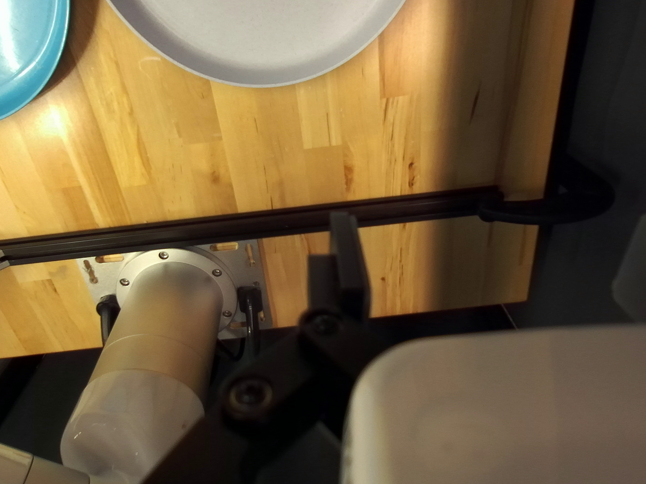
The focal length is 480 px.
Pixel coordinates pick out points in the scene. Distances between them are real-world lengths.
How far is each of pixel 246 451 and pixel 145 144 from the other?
1.267 feet

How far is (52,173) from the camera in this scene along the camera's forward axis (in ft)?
1.401

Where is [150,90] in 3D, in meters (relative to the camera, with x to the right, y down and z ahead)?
(-0.146, -0.128, 0.394)

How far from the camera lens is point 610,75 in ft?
1.579

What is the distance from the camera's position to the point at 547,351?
0.252 feet

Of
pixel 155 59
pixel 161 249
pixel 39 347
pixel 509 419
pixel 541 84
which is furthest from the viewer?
pixel 39 347

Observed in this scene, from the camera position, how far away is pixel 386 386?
7.2cm

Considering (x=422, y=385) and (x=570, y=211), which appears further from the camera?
(x=570, y=211)

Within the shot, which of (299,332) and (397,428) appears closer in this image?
(397,428)

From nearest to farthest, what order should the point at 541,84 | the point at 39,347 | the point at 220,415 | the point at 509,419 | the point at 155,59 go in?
the point at 509,419 → the point at 220,415 → the point at 155,59 → the point at 541,84 → the point at 39,347

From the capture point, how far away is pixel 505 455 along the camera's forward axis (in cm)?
6.2

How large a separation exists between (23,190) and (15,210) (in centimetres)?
2.6

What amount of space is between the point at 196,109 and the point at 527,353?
382 mm

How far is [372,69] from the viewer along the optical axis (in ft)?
1.310

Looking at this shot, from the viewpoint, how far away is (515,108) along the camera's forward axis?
42.7 cm

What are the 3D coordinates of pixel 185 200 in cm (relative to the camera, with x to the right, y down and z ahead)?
(-13.3, -4.0, 45.3)

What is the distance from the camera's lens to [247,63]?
1.258ft

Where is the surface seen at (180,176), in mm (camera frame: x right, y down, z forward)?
(-134, -62, 438)

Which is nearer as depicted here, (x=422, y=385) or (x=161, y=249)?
(x=422, y=385)

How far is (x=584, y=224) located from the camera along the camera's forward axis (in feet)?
1.839

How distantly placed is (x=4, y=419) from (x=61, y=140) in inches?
22.14

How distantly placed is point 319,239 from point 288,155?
9.3 cm

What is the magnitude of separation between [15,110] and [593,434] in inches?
17.11
